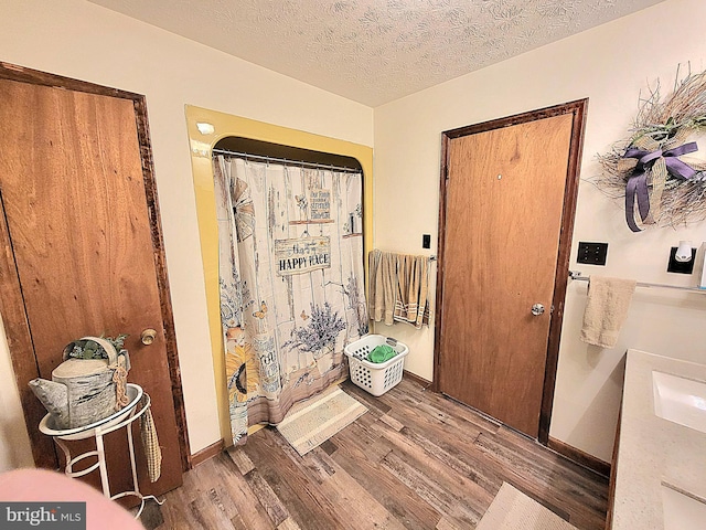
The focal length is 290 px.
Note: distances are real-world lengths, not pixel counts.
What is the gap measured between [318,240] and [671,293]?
1933 mm

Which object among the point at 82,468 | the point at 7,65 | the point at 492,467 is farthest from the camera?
the point at 492,467

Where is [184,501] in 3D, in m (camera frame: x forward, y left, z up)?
(1.49, 0.87, -1.23)

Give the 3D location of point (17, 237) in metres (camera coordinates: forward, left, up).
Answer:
(1.09, 1.28, 0.10)

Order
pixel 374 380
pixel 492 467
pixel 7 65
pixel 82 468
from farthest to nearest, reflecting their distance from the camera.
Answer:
1. pixel 374 380
2. pixel 492 467
3. pixel 82 468
4. pixel 7 65

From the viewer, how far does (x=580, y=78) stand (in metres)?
1.47

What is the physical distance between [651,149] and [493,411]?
175cm

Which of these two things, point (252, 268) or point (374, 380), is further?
point (374, 380)

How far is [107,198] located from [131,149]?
245 mm

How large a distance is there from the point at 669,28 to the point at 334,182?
1822mm

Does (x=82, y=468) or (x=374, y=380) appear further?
(x=374, y=380)

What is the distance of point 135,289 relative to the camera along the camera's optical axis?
1.37 metres

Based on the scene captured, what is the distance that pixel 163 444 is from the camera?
151cm

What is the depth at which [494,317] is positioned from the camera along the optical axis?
6.32 feet

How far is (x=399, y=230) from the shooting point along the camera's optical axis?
2.39 meters

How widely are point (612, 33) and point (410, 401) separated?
8.10 feet

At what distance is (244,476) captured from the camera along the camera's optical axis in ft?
5.36

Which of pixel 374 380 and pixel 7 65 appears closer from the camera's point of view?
pixel 7 65

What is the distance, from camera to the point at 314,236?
2117 mm

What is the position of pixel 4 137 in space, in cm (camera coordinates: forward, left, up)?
(105, 127, 47)

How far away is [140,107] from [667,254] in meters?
2.51

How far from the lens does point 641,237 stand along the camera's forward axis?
1.37m

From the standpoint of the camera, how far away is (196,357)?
164 cm
